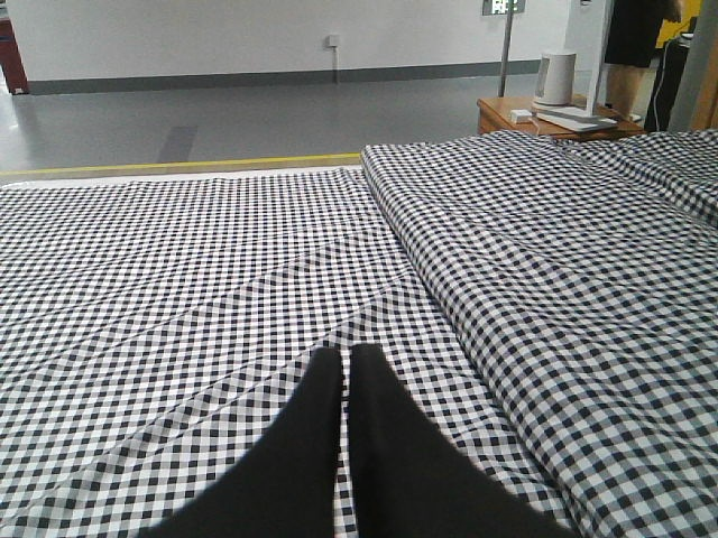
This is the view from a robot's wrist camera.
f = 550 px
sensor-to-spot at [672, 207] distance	1.03 m
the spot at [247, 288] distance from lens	0.97 m
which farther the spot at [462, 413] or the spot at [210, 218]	the spot at [210, 218]
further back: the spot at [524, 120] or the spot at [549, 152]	the spot at [524, 120]
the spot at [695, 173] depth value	1.31 m
